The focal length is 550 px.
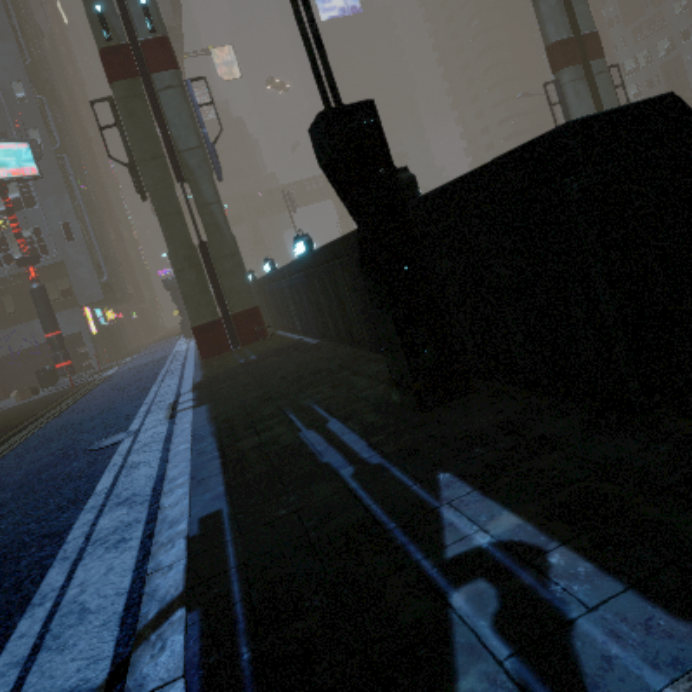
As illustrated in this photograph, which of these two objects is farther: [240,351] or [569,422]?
[240,351]

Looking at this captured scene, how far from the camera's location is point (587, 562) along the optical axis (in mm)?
2564

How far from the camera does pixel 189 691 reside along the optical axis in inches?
103

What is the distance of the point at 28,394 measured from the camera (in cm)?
2667

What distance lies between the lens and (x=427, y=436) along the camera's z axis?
4708 mm

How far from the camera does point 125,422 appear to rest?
34.7 ft

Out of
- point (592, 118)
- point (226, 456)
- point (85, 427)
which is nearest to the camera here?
point (592, 118)

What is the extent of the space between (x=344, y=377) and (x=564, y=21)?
64.3ft

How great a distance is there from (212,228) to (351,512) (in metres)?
15.0

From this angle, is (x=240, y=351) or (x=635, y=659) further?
(x=240, y=351)

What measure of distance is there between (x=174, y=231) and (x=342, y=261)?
9969 mm

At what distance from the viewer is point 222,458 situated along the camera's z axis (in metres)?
6.04

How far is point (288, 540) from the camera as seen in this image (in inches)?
146

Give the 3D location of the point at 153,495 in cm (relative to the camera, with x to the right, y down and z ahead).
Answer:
(-192, 145, 570)

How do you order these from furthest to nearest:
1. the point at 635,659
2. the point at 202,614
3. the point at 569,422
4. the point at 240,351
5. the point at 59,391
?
the point at 59,391 > the point at 240,351 > the point at 569,422 > the point at 202,614 > the point at 635,659

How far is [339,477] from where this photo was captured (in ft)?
14.6

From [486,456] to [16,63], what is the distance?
39760 millimetres

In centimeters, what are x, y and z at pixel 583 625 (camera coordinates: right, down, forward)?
(90, 104, 223)

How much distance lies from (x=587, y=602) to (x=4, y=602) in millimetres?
4019

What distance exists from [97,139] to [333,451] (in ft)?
274

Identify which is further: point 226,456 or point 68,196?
point 68,196

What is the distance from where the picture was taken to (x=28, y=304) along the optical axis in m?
36.2

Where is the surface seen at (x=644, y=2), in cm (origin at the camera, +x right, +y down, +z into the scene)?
(3528, -4074, 6179)
